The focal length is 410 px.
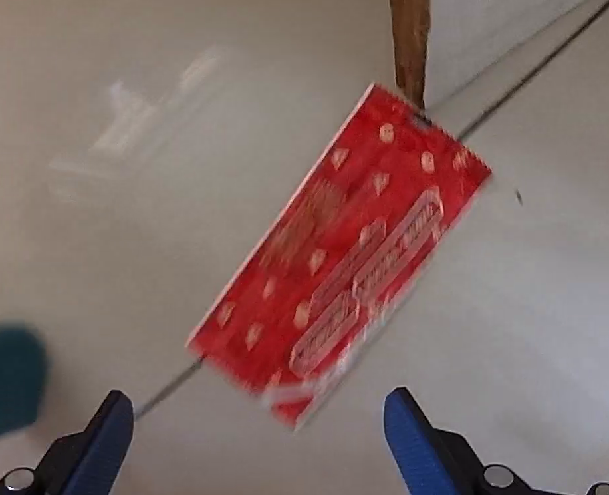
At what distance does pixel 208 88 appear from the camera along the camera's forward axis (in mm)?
194

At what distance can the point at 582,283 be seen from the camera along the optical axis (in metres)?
0.17

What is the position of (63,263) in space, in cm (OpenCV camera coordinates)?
(-13.8, 0.7, 20.7)

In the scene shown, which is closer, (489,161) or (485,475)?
(485,475)

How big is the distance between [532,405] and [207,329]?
0.17 metres

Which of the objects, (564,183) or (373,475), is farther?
(373,475)

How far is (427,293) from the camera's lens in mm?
186

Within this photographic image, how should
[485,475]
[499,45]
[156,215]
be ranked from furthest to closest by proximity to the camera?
[156,215]
[499,45]
[485,475]

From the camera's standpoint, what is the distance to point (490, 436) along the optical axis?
0.18 m

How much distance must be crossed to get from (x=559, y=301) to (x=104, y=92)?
0.27 meters

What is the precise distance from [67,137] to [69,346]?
0.12 metres

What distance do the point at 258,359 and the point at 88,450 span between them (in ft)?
0.42

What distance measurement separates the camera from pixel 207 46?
19.3 cm

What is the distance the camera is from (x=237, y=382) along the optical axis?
0.20 m

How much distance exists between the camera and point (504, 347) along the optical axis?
17.9cm

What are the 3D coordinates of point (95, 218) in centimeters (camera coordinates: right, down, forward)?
(-11.4, -1.8, 20.4)

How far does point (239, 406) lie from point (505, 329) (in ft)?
0.46

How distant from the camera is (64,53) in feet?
0.67

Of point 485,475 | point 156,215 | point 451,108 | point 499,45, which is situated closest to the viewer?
point 485,475

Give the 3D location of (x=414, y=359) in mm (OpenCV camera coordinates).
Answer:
(54, 52, 187)

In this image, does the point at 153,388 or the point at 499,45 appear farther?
the point at 153,388

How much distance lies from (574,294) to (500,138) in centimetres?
8.3

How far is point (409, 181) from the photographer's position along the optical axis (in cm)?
18.6
